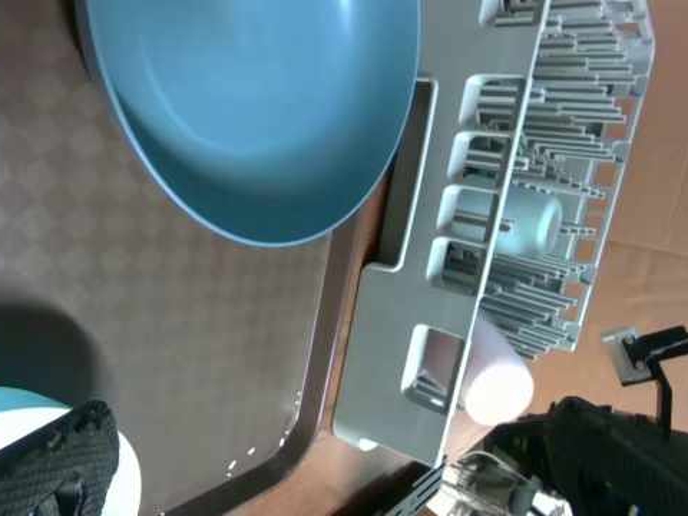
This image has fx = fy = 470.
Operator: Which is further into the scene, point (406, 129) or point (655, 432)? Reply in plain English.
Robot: Farther: point (406, 129)
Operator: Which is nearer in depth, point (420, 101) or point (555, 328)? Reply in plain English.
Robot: It's point (420, 101).
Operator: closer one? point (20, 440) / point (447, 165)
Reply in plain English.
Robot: Closer: point (20, 440)
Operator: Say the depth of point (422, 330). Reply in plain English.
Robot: I'd say 37.2 cm.
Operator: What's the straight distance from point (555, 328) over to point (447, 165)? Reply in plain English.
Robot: Straight line: 46.6 cm.
